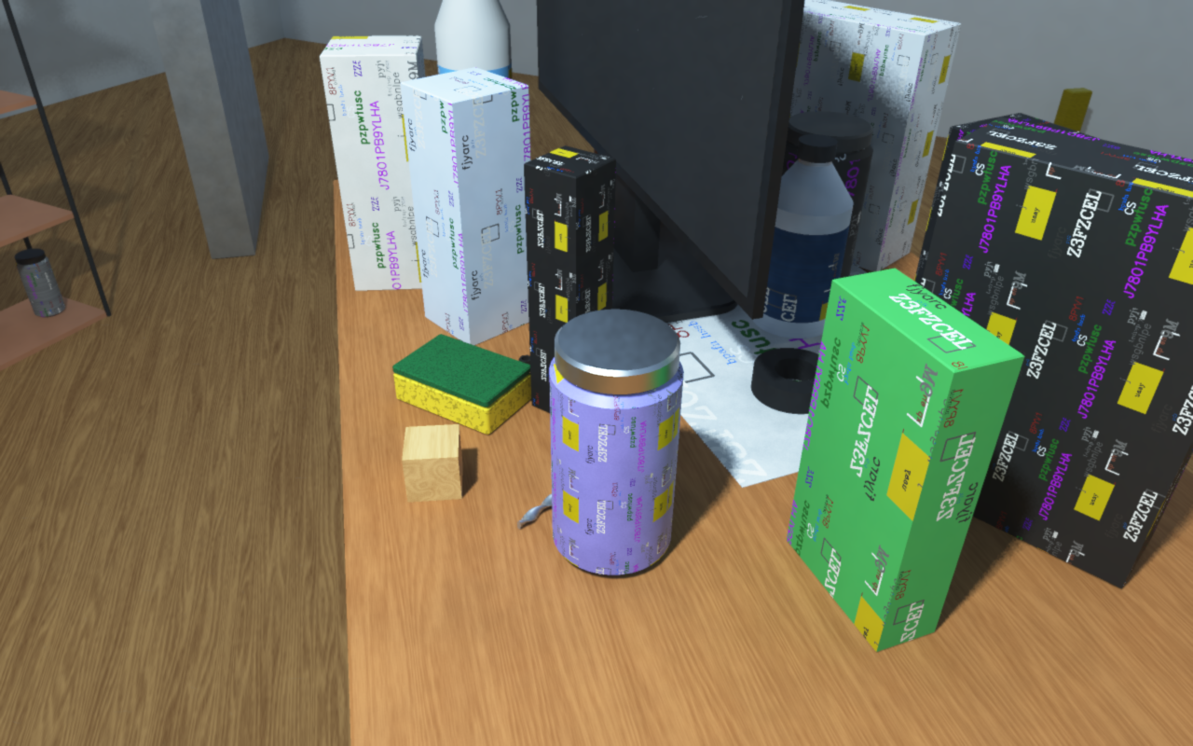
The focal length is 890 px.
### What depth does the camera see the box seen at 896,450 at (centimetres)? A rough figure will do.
roughly 43 centimeters

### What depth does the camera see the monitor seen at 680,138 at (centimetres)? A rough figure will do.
roughly 64 centimeters

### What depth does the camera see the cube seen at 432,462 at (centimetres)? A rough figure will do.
roughly 56 centimeters

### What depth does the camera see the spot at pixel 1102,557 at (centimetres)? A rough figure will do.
roughly 52 centimeters

